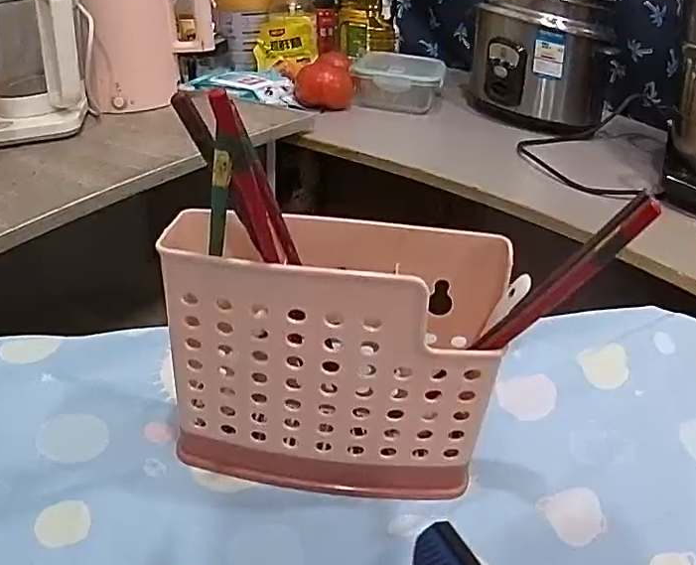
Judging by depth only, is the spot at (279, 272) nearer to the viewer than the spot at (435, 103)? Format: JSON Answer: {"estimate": true}
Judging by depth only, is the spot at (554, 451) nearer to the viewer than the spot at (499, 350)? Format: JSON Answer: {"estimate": false}
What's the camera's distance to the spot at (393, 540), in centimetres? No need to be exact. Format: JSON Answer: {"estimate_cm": 32}
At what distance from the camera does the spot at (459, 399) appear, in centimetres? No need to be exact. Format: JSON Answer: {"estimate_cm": 33}
